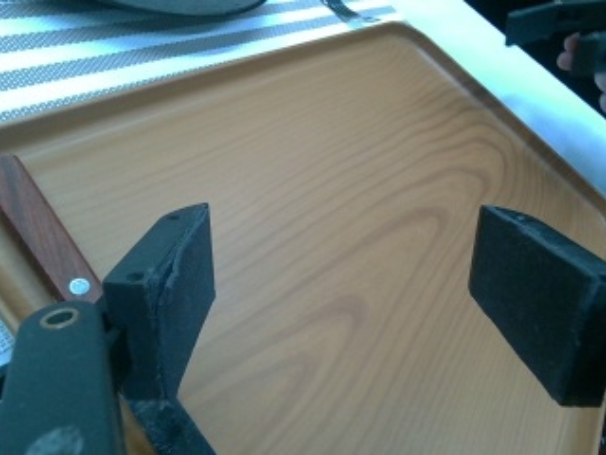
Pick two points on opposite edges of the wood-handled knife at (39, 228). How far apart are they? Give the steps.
True size: about 1.4 cm
Endpoints: (21, 241), (56, 217)
Size in the image = sqrt((56 - 21)^2 + (241 - 217)^2) = 42 px
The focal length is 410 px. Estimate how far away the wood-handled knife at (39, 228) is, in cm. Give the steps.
Distance from the camera = focal length * true size / size in the image = 410 * 1.4 / 42 = 13.7 cm
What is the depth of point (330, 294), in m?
0.19
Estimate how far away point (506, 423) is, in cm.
18.9
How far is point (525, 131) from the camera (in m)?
0.35
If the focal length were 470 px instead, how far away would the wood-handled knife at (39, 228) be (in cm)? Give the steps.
Distance from the camera = focal length * true size / size in the image = 470 * 1.4 / 42 = 15.7 cm
